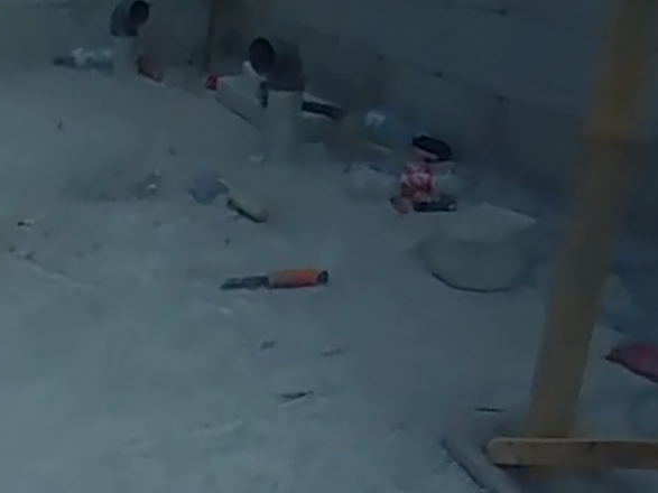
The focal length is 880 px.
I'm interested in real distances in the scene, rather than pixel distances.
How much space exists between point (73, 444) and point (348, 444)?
0.36 metres

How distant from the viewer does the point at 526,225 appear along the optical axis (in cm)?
173.0

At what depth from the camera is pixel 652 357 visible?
141.0 centimetres

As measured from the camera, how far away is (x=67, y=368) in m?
1.35

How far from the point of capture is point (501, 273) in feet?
5.57

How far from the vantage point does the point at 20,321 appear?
151.9cm

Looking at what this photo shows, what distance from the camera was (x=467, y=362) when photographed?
4.791 ft

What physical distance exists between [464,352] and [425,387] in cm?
17.2

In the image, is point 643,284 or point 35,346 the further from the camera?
point 643,284

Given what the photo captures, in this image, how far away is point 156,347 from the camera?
4.706ft

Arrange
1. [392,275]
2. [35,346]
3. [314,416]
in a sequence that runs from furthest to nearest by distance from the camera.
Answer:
[392,275], [35,346], [314,416]

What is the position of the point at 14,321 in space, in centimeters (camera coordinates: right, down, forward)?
(-53.6, 12.7, 152.2)

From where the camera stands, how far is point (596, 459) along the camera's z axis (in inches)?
38.51

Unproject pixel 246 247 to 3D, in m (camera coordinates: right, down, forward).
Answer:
(-0.167, 0.001, 1.790)

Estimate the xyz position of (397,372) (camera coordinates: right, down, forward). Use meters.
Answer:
(0.109, 0.201, 1.406)

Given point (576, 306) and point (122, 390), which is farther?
point (122, 390)

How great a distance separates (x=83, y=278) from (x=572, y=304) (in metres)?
0.95

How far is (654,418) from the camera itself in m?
1.27

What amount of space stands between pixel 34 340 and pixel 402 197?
964 millimetres

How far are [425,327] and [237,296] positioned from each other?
35.0 cm

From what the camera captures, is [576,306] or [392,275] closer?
[576,306]

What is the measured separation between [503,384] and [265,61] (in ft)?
4.22

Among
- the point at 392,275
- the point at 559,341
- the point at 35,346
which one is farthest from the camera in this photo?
the point at 392,275
